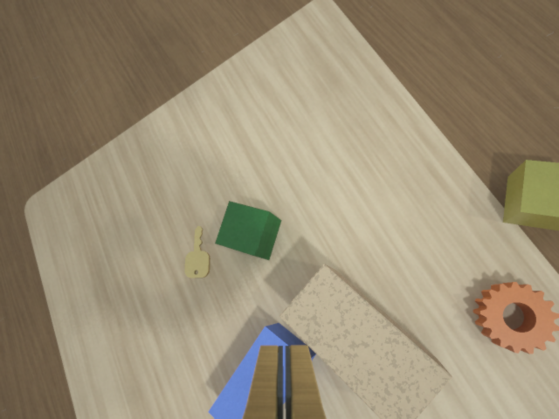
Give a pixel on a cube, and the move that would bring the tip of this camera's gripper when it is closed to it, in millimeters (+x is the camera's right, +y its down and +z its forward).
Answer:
[248, 230], offset (-25, -37, 145)

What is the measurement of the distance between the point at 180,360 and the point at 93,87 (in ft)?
1.024

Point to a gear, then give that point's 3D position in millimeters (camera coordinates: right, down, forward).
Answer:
[531,310], at (157, 63, 216)

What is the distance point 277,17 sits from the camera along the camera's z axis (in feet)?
1.133

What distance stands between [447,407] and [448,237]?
4.49 inches

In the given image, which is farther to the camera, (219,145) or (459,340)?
(219,145)

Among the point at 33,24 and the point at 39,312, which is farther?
the point at 33,24

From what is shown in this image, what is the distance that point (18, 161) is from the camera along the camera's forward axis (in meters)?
0.402

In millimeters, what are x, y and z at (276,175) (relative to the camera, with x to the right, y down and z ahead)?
(-3, -30, 306)

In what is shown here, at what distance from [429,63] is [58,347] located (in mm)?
421

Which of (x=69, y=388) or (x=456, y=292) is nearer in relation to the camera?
(x=456, y=292)

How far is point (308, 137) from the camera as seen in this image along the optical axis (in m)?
0.305

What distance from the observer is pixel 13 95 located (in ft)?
1.415

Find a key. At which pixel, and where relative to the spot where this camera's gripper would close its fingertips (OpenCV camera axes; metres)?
[197, 258], offset (-0.073, -0.009, 0.188)

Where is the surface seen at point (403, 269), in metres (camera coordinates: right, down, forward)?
(0.092, 0.045, 0.259)

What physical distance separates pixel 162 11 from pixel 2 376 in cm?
41.4

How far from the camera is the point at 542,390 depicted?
220mm

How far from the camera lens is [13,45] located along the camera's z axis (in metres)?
0.454

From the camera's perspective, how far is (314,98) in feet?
1.025

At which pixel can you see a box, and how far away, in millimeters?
(365,346), 199 millimeters

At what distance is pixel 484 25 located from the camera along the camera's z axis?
285 millimetres
